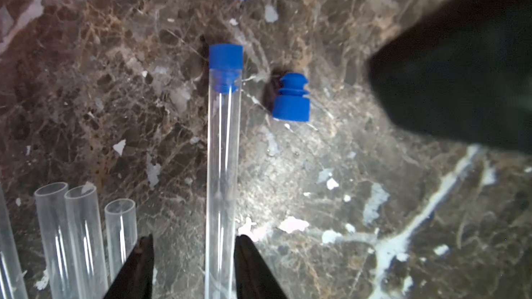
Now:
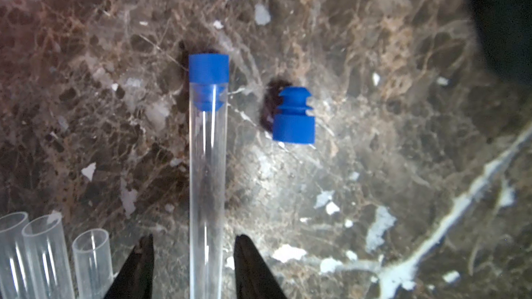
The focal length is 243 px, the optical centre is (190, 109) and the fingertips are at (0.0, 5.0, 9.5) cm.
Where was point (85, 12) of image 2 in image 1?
[122, 10]
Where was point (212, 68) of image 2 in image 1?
[228, 56]
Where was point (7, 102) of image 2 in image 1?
[52, 86]
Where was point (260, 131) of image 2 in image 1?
[268, 113]
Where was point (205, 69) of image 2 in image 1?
[223, 57]
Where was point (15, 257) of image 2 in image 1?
[55, 222]
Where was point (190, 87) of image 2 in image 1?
[209, 73]
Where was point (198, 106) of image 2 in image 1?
[216, 88]
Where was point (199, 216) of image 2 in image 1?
[214, 189]
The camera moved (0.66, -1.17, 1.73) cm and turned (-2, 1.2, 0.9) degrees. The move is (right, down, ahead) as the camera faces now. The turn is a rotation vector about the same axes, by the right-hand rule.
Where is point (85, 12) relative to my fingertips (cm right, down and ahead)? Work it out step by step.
In image 1: (122, 10)
Lens distortion: small
Corrected for the turn = (122, 10) rotated by (2, -1.2, -0.9) degrees = (114, 0)
Disparity in x = 114 − 85 = 29 px
Pixels from centre = 114 − 190 = -76 px
Depth = (focal length × move right − pixels from centre × move ahead) / disparity = (243 × 0.66 − (-76) × 1.73) / 29 = (160.38 − (-131.48)) / 29 = 291.86 / 29 = 10.1 cm
Right of the camera ≈ -4.3 cm
Down from the camera ≈ -3.8 cm
Offset = (right, down, depth) − fingertips = (-4.3, -3.8, 10.1) − (0.0, 5.0, 9.5) = (-4.3, -8.8, 0.6) cm
Would the fingertips close on that exact spot? no
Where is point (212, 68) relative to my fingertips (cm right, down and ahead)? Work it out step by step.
In image 1: (228, 56)
Lens distortion: small
Corrected for the turn = (228, 56) rotated by (2, -1.2, -0.9) degrees = (222, 47)
Disparity in y = 47 − 68 = -21 px
Pixels from centre = 47 − 109 = -62 px
Depth = (focal length × move down − pixels from centre × move ahead) / disparity = (243 × (-1.17) − (-62) × 1.73) / (-21) = (-284.31 − (-107.26)) / (-21) = -177.05 / (-21) = 8.4 cm
Right of the camera = (x − centre x) × depth / focal length = (212 − 190) × 8.4 / 243 = 0.8 cm
Down from the camera = (y − centre y) × depth / focal length = (68 − 109) × 8.4 / 243 = -1.4 cm
Offset = (right, down, depth) − fingertips = (0.8, -1.4, 8.4) − (0.0, 5.0, 9.5) = (0.8, -6.4, -1.1) cm
Would the fingertips close on that exact spot? no
